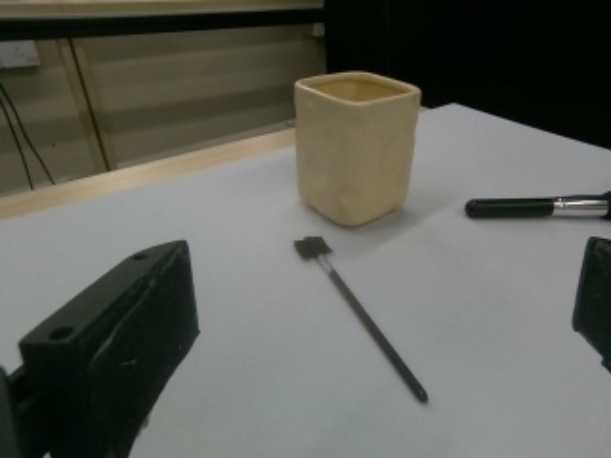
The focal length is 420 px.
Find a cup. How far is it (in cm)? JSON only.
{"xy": [356, 105], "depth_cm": 29.1}
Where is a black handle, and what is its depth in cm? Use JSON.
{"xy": [529, 207], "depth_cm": 37.2}
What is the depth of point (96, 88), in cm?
129.3
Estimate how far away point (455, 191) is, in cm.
42.0
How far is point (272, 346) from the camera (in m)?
0.244
